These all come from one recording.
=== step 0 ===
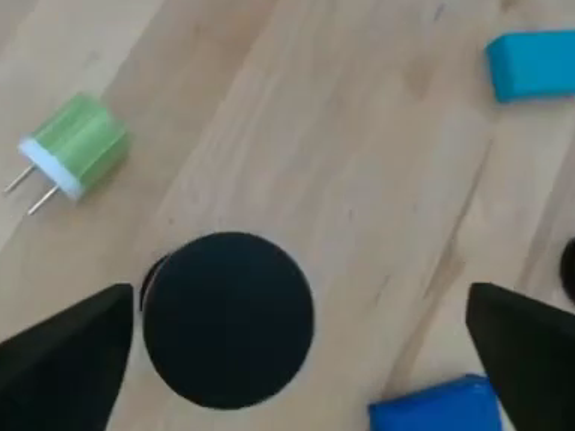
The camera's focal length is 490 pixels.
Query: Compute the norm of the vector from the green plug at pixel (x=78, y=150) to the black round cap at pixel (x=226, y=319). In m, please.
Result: ~0.103 m.
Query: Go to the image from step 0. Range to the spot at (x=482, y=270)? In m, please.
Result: ~0.264 m.
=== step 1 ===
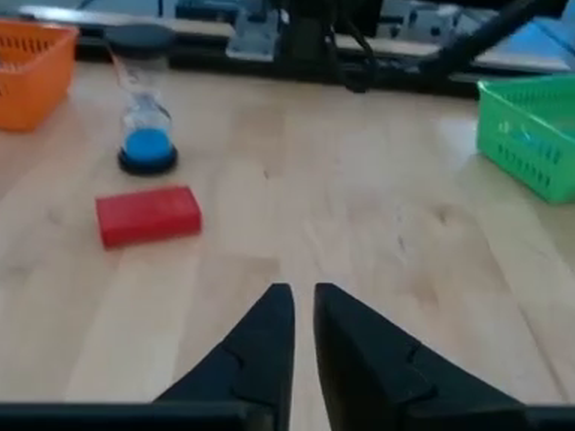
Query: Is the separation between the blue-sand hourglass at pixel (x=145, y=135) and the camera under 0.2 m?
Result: Nope.
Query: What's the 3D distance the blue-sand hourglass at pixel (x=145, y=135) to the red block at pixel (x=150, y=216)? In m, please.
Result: ~0.080 m.
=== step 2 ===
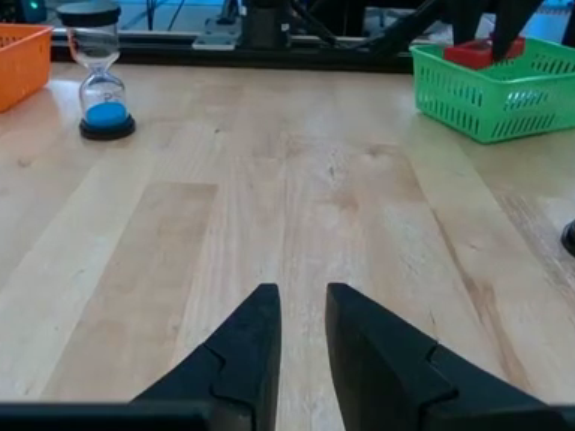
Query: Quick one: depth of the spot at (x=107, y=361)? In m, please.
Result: ~0.198 m.
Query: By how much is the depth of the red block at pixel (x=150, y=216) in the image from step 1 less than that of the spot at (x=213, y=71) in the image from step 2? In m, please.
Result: 0.262 m.
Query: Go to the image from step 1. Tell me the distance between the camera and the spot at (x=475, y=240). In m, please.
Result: ~0.334 m.
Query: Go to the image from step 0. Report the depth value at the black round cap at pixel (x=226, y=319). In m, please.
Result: ~0.120 m.
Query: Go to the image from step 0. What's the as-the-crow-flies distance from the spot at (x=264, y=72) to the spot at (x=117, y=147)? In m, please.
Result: ~0.086 m.
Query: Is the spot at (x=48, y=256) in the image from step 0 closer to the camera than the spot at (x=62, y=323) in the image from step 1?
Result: Yep.
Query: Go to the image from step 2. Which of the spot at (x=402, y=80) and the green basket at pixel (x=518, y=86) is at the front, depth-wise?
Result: The green basket at pixel (x=518, y=86).
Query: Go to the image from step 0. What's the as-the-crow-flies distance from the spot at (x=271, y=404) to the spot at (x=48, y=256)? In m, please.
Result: ~0.119 m.
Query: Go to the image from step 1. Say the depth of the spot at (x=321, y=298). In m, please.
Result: ~0.098 m.
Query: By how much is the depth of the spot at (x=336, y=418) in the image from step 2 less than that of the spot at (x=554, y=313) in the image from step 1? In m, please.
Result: 0.105 m.
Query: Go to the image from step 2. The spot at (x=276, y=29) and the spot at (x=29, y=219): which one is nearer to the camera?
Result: The spot at (x=29, y=219).
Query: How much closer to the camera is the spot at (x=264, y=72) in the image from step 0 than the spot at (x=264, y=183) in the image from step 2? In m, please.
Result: 0.096 m.
